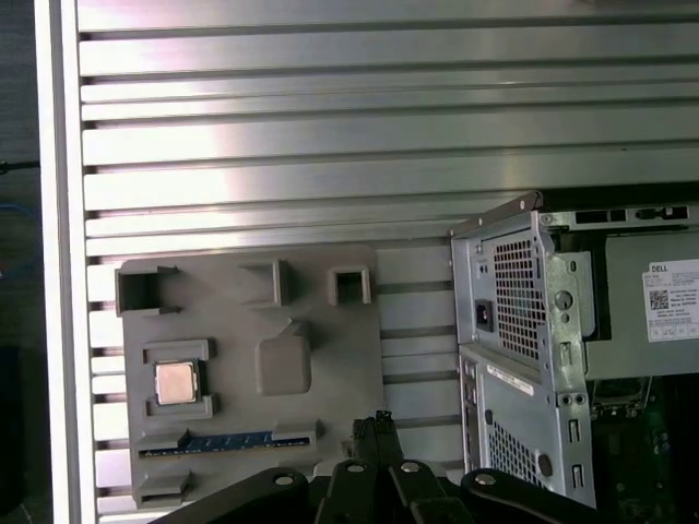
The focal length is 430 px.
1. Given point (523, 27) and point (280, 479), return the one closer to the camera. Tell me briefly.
Point (280, 479), it seems.
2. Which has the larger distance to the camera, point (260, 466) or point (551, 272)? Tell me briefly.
The farther one is point (260, 466).
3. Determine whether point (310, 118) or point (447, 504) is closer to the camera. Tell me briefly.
Point (447, 504).
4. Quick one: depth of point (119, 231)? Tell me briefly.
Roughly 37.6 cm from the viewpoint.
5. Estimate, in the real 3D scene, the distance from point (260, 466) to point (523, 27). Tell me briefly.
roughly 46.0 cm
